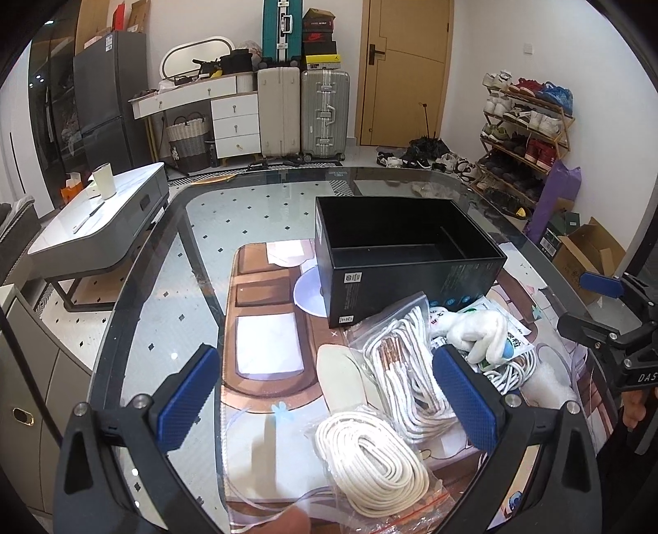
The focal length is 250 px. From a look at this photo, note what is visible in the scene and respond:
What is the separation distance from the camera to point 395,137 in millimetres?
2206

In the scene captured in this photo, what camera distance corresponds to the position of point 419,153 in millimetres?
1868

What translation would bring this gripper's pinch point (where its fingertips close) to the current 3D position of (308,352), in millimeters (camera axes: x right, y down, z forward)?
(-17, 34, 82)

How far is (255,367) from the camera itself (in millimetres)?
197

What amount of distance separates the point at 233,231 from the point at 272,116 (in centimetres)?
158.5

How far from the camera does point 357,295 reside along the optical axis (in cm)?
20.2

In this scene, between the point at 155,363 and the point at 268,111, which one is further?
the point at 268,111

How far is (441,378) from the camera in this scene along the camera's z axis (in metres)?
0.096

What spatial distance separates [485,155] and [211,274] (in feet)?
6.773

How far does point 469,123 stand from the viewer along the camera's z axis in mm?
1733

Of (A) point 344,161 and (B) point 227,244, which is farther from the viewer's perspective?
(A) point 344,161

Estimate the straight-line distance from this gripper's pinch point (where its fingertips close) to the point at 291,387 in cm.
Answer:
8.5

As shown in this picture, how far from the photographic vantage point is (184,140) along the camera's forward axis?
5.018 feet

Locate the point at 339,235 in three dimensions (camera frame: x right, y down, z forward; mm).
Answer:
(14, -44, 296)

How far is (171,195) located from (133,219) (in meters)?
0.870

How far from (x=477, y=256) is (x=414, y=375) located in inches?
6.21

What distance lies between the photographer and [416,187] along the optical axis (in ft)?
1.900

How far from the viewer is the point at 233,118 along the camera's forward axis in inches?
58.25

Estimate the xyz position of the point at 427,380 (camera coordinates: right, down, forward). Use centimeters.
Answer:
(6.8, 7.3, 15.2)

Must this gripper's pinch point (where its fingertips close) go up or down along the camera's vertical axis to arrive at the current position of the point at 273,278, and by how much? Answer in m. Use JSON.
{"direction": "up", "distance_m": 0.029}

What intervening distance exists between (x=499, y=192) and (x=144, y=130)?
8.162 ft

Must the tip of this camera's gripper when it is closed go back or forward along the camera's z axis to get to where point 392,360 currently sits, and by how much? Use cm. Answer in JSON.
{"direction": "forward", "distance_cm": 4.9}

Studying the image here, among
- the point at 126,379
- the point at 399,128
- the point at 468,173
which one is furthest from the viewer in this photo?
the point at 399,128

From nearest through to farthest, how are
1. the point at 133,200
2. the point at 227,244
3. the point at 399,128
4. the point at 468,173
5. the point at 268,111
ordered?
the point at 227,244 < the point at 133,200 < the point at 268,111 < the point at 468,173 < the point at 399,128

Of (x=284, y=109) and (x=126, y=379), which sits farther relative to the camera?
(x=284, y=109)

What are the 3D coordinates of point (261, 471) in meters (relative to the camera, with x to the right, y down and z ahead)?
(-0.047, 0.141, 0.134)

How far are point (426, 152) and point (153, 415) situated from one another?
241.5cm
